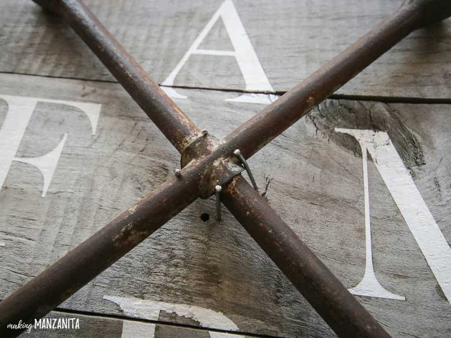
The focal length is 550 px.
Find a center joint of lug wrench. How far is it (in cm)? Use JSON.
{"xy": [212, 163], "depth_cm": 33.2}
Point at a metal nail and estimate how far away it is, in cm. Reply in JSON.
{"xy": [246, 167], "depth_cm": 34.1}
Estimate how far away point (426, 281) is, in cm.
34.4
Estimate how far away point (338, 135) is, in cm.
39.3
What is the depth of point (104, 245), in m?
0.307
